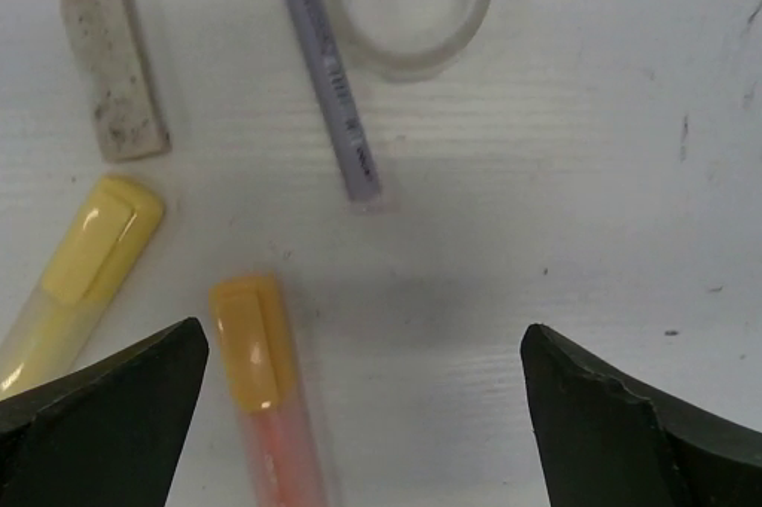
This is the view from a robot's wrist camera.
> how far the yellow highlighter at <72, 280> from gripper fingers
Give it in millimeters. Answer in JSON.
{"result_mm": 108}
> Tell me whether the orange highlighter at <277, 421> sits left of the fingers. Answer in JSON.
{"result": true}
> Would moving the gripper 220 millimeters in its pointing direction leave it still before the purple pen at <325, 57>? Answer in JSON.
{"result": false}
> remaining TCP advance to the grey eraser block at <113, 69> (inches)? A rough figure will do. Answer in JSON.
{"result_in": 3}
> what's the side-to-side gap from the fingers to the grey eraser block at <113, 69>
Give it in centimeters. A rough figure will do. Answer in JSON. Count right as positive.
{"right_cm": -8}
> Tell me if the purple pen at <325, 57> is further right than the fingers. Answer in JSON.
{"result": false}
